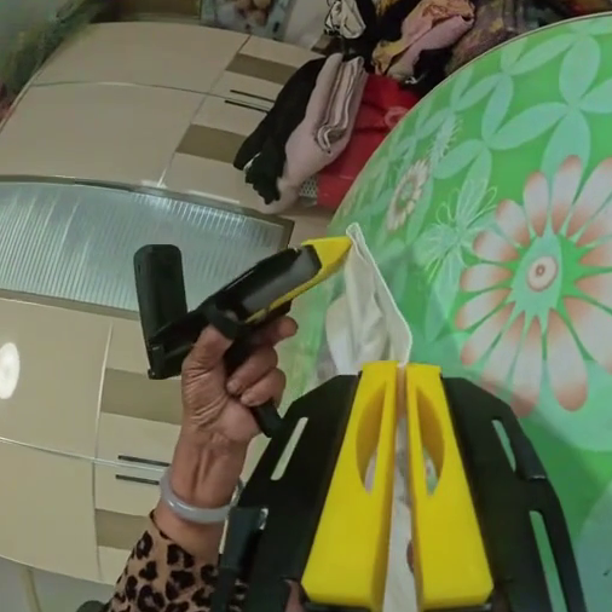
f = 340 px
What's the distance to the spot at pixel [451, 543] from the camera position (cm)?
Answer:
5.1
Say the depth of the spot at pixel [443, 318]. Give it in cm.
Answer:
19.5
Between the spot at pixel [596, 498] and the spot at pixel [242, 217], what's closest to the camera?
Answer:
spot at pixel [596, 498]
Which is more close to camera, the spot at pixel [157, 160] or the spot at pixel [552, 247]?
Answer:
spot at pixel [552, 247]
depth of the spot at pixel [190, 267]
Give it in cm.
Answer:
119.4
